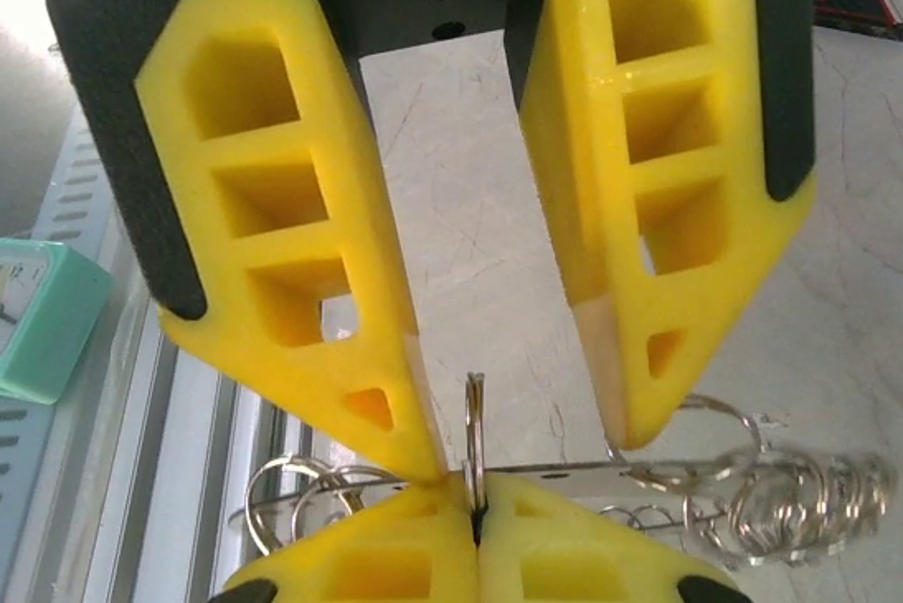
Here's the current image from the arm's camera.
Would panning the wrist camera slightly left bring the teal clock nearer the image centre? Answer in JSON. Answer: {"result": "yes"}
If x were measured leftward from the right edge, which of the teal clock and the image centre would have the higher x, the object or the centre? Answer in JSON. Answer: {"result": "the object"}
